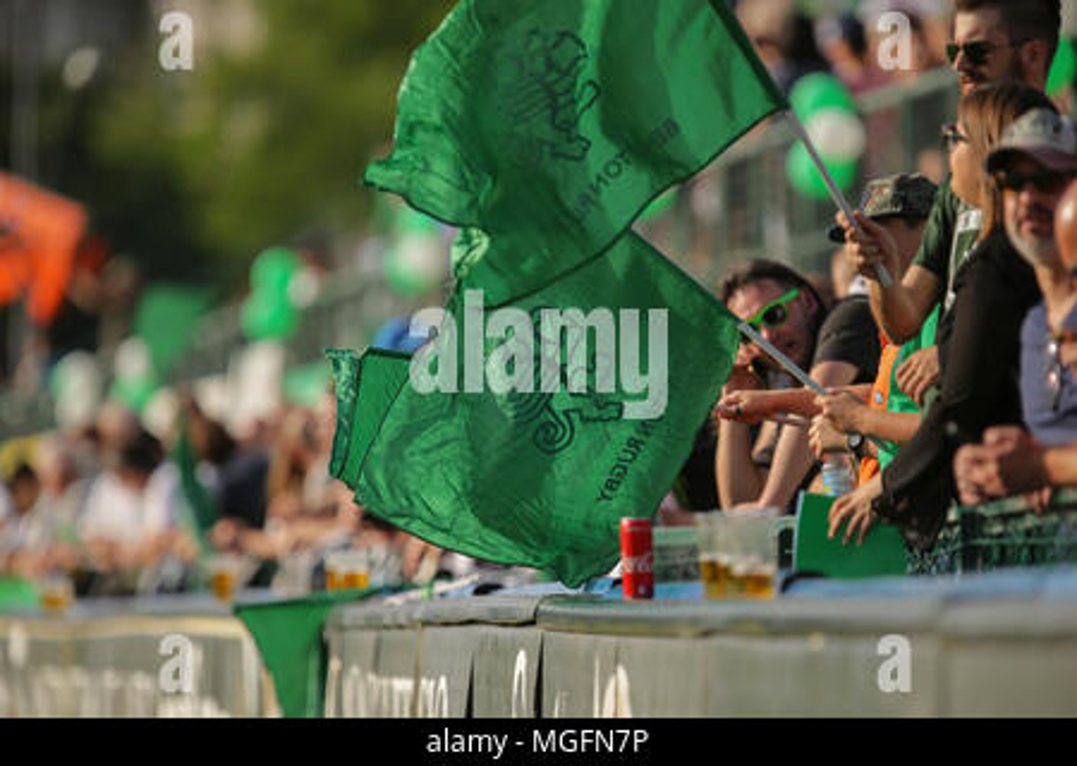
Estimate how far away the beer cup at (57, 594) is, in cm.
2835.2
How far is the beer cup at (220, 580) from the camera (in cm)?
2265.6
